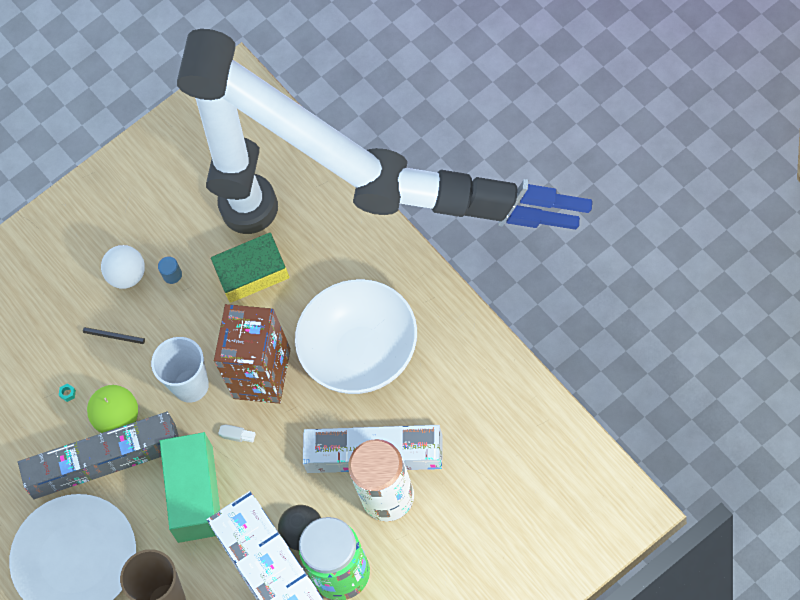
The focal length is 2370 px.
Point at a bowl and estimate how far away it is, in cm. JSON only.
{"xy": [356, 336], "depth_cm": 304.3}
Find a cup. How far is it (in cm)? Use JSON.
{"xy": [181, 368], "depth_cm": 304.5}
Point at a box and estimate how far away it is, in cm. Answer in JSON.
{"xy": [96, 456], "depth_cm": 297.3}
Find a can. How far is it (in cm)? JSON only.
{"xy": [381, 480], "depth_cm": 283.1}
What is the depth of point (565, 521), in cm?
290.9
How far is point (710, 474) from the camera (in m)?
3.88
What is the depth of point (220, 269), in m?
3.07
